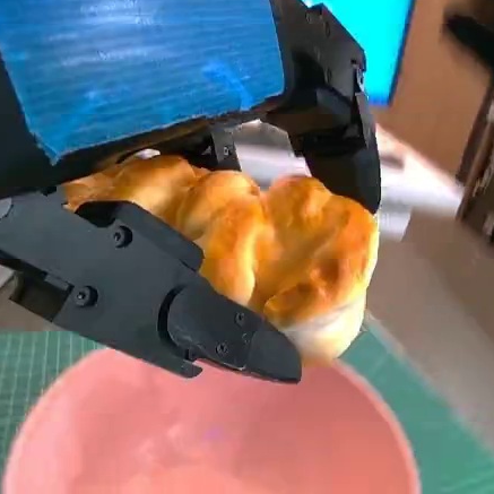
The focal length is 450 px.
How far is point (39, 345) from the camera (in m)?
0.394
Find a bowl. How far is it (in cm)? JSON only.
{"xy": [119, 426], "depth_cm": 26.6}
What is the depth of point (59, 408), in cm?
22.2
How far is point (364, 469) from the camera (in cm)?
25.5
